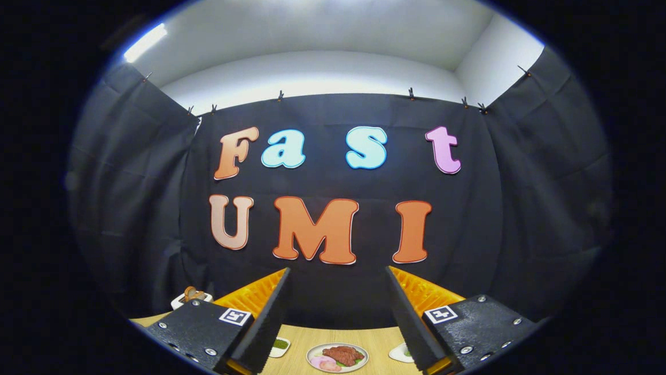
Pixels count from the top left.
| estimated depth of the surface at (197, 289) | 788 millimeters |
| Distance (the surface at (308, 54), the surface at (386, 199)) | 1696 millimeters |
| depth offset the surface at (308, 54) relative to the surface at (416, 193) | 580 millimeters |
